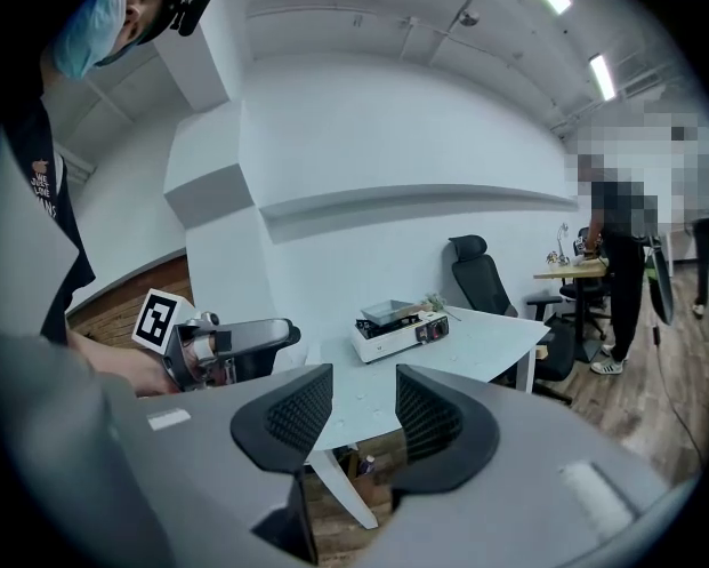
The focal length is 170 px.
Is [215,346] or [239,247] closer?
[215,346]

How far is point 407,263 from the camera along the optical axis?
38.92 inches

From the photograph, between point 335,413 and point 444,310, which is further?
point 444,310

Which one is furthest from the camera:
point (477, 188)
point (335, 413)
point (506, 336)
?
point (477, 188)

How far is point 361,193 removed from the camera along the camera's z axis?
2.811ft

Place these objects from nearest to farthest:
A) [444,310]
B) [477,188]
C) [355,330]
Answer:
[355,330], [444,310], [477,188]

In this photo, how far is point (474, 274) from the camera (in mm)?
905

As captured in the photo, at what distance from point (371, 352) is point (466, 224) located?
113.2 cm

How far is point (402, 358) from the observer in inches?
19.77

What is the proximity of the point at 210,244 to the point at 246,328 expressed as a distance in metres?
0.80

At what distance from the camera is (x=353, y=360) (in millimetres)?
575

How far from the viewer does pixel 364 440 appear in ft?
0.81

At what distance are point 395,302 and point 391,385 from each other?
0.40 m

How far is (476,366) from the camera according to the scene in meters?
0.35

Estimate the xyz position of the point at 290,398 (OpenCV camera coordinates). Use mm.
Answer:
(-30, 54, 70)

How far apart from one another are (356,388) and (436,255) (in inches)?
36.12

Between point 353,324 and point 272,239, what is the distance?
635 millimetres

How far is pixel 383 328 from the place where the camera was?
58.9cm

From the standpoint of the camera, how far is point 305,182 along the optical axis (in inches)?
29.87

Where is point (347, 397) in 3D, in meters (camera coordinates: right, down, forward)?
(-0.019, 0.281, 0.384)

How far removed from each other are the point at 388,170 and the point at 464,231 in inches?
26.79

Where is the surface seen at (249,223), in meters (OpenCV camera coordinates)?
(-0.475, -0.272, 0.691)

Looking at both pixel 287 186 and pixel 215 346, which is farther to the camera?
pixel 287 186
